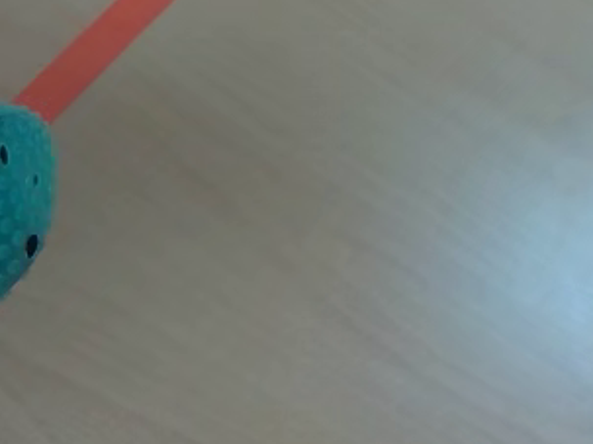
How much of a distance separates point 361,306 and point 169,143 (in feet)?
0.336

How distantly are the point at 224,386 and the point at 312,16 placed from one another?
0.160m

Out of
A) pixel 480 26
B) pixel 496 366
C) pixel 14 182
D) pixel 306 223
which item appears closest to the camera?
pixel 14 182

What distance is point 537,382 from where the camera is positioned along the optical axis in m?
0.278

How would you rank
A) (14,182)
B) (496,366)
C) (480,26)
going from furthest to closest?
(480,26)
(496,366)
(14,182)

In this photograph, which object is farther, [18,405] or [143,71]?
[143,71]

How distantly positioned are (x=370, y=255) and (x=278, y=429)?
0.070 m

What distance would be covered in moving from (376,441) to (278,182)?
10.5 centimetres

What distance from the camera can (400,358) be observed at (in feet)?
0.938

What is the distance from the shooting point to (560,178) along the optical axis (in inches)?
11.95

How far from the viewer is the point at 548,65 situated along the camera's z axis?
322 mm

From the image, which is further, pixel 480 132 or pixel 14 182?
pixel 480 132

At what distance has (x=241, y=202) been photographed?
31.1 cm

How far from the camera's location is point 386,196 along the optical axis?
0.307 meters

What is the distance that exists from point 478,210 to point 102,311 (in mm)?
145

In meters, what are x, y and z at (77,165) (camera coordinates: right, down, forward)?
(-0.085, -0.023, 0.321)

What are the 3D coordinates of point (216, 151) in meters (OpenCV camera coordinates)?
(-0.032, -0.029, 0.319)

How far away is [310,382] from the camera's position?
0.938 feet

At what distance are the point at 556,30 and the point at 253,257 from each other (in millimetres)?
167

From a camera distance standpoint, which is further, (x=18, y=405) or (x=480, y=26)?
(x=480, y=26)

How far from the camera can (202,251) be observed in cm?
30.6

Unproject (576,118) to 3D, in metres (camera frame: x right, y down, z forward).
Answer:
(0.119, -0.043, 0.312)

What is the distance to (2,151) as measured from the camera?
106mm
